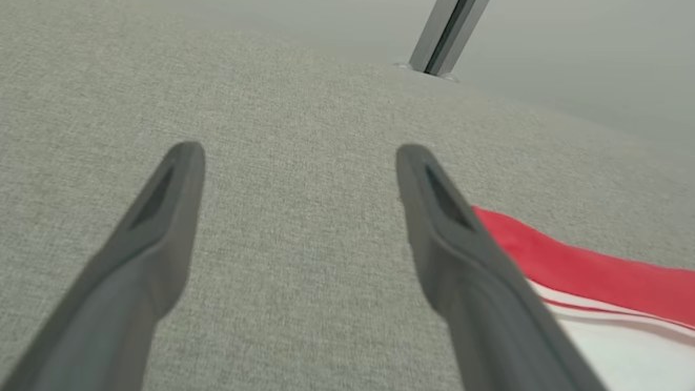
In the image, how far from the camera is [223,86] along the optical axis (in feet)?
1.069

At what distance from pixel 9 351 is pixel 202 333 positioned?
0.064m

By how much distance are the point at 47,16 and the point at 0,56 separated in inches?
2.88

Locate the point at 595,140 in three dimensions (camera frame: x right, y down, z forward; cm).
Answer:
(20.6, -4.7, 43.3)

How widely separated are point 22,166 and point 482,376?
22.8 centimetres

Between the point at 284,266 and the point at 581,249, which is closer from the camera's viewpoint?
the point at 284,266

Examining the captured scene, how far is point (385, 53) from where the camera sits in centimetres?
73.9

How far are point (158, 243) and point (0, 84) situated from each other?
0.250 metres

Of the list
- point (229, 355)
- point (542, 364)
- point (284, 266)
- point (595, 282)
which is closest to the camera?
point (542, 364)

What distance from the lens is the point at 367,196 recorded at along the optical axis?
28.4cm

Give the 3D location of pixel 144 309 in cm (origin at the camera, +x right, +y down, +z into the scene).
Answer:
(-2.9, 1.6, 7.6)

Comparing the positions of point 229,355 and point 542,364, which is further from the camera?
point 229,355

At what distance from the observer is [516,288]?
0.074 metres

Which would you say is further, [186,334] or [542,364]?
[186,334]

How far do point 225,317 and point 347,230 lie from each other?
78 millimetres

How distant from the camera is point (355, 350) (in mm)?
215

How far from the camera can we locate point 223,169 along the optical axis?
0.263 meters

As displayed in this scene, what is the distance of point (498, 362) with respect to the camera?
0.225ft

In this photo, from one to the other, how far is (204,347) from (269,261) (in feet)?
0.161

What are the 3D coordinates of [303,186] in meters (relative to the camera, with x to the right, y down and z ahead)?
(-0.023, -0.005, 0.273)

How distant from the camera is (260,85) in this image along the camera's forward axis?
1.127ft

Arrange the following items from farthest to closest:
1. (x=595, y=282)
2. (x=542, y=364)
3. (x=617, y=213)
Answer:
(x=617, y=213), (x=595, y=282), (x=542, y=364)

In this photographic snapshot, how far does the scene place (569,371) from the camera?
0.216 ft
